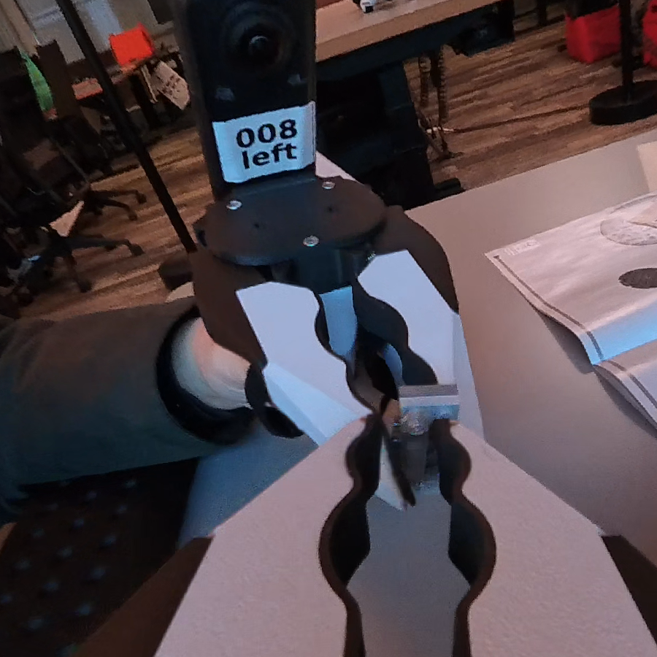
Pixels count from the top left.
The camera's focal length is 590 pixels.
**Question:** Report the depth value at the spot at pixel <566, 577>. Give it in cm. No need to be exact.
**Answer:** Roughly 8 centimetres.

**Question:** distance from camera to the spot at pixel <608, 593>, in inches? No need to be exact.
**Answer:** Roughly 3 inches.

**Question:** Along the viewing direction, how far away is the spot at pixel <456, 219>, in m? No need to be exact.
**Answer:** Roughly 0.57 metres.

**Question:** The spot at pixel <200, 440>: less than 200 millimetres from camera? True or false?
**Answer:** False.

